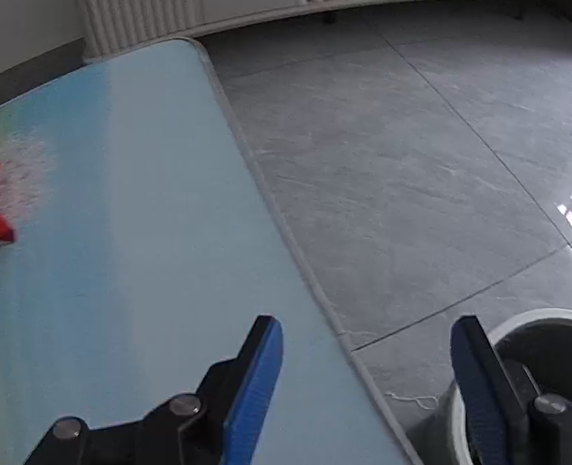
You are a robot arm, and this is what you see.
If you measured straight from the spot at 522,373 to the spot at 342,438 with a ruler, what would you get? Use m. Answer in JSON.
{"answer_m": 0.103}

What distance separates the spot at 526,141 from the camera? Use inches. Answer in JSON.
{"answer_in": 35.6}

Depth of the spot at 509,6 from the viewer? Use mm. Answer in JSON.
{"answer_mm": 1365}

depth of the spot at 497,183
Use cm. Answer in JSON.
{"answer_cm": 83.1}

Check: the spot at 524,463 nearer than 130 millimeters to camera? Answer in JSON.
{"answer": true}

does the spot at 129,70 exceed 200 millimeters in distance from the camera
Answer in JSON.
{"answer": true}

